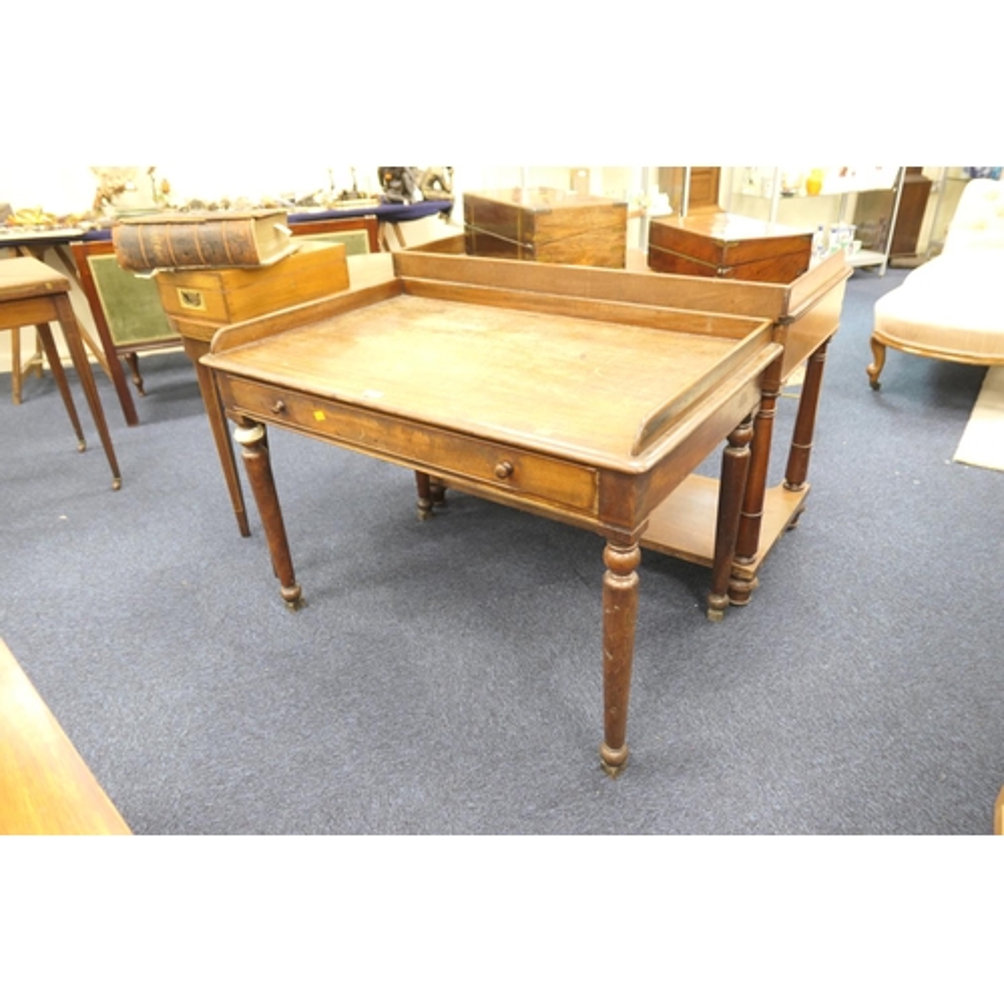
The leather-bound book sits 2.12 meters from the camera.
The wooden box at (252, 288) sits 2.19 meters from the camera.
The table apron at (422, 448) sits 1.77 meters from the camera.
The wooden furniture leg at (756, 488) sits 2.18 meters from the camera.
